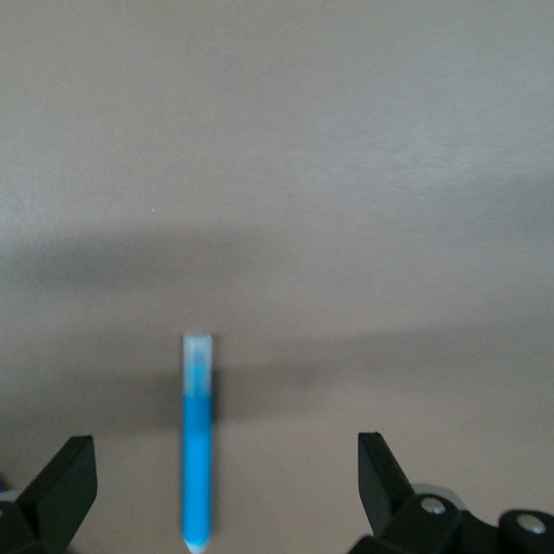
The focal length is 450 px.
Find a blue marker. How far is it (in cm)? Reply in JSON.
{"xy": [195, 442], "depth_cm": 25.1}
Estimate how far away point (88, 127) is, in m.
0.234
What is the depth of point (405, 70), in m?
0.231
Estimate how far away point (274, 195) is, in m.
0.241
